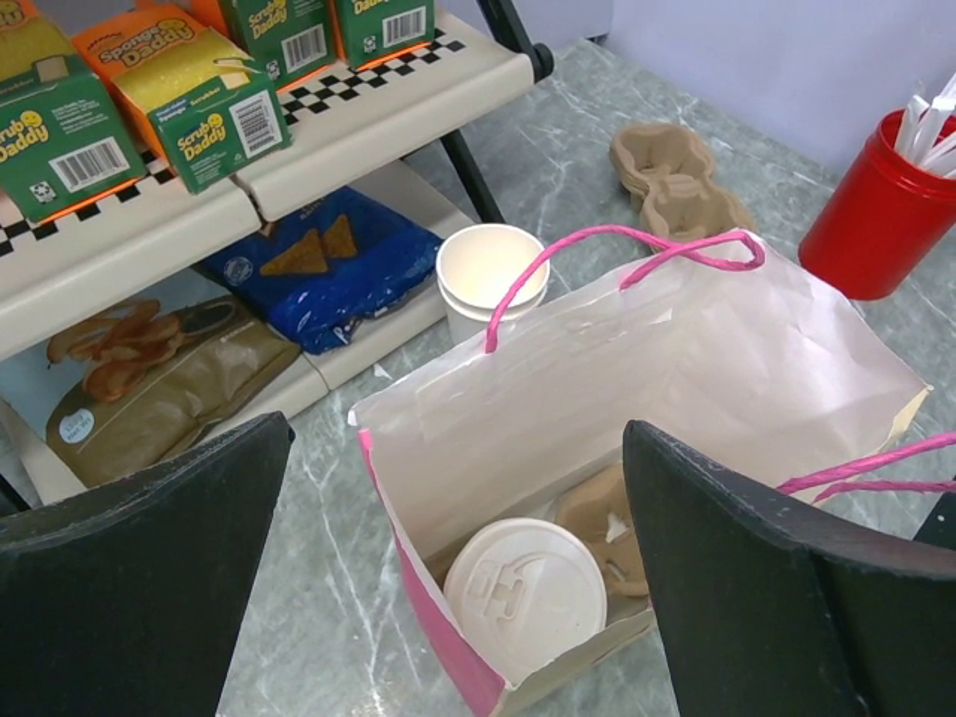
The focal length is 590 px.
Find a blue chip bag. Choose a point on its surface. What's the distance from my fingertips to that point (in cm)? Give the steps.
Where the fingertips would meet: at (452, 431), depth ≈ 14.9 cm
Blue chip bag: at (323, 269), depth ≈ 53.5 cm
Ahead = object depth - fingertip depth = 53.5 - 14.9 = 38.6 cm
Right of the fingertips ≈ -13.4 cm
Down from the fingertips ≈ -10.2 cm
Straight-line distance = √(ahead² + right² + down²) = √(38.6² + (-13.4)² + (-10.2)²) = 42.1 cm
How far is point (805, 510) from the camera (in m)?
0.089
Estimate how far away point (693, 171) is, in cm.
64.8
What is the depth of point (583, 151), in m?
0.734
